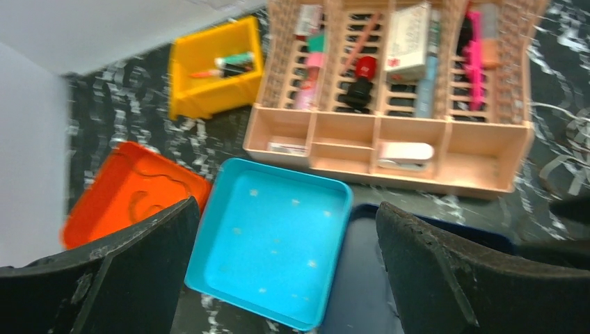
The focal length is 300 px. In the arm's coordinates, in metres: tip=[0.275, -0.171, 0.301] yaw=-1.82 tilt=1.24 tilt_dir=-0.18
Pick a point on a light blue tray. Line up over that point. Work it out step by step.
Light blue tray: at (263, 262)
Where the gripper would land: (328, 253)
Offset right in the picture ≈ -0.091 m
Offset up in the picture ≈ -0.011 m
Picture right, in the arm's axes = (cos(yaw), sin(yaw)) = (cos(-1.82), sin(-1.82)) = (-0.247, -0.969)
Picture up, in the arm's axes = (-sin(yaw), cos(yaw)) = (0.969, -0.247)
Move = offset right × picture right + offset up × picture up = -0.091 × (-0.247, -0.969) + (-0.011) × (0.969, -0.247) = (0.012, 0.091) m
Target = tip + move = (0.275, -0.171) + (0.012, 0.091) = (0.287, -0.080) m
Distance to move = √(0.012² + 0.091²) = 0.092 m
Already lined up (within 0.02 m)? 0.092 ≥ 0.02, so no
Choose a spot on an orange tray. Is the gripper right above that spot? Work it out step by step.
Orange tray: at (142, 182)
Where the gripper would land: (328, 253)
Offset right in the picture ≈ -0.310 m
Offset up in the picture ≈ 0.121 m
Picture right, in the arm's axes = (cos(yaw), sin(yaw)) = (cos(-1.82), sin(-1.82)) = (-0.247, -0.969)
Picture up, in the arm's axes = (-sin(yaw), cos(yaw)) = (0.969, -0.247)
Move = offset right × picture right + offset up × picture up = -0.310 × (-0.247, -0.969) + 0.121 × (0.969, -0.247) = (0.194, 0.271) m
Target = tip + move = (0.275, -0.171) + (0.194, 0.271) = (0.469, 0.100) m
Distance to move = √(0.194² + 0.271²) = 0.333 m
Lined up (within 0.02 m)? 0.333 ≥ 0.02, so no
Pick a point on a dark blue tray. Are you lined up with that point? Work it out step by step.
Dark blue tray: at (361, 312)
Where the gripper would land: (328, 253)
Offset right in the picture ≈ 0.039 m
Offset up in the picture ≈ -0.074 m
Picture right, in the arm's axes = (cos(yaw), sin(yaw)) = (cos(-1.82), sin(-1.82)) = (-0.247, -0.969)
Picture up, in the arm's axes = (-sin(yaw), cos(yaw)) = (0.969, -0.247)
Move = offset right × picture right + offset up × picture up = 0.039 × (-0.247, -0.969) + (-0.074) × (0.969, -0.247) = (-0.081, -0.020) m
Target = tip + move = (0.275, -0.171) + (-0.081, -0.020) = (0.194, -0.191) m
Distance to move = √((-0.081)² + (-0.020)²) = 0.083 m
Lined up (within 0.02 m)? 0.083 ≥ 0.02, so no
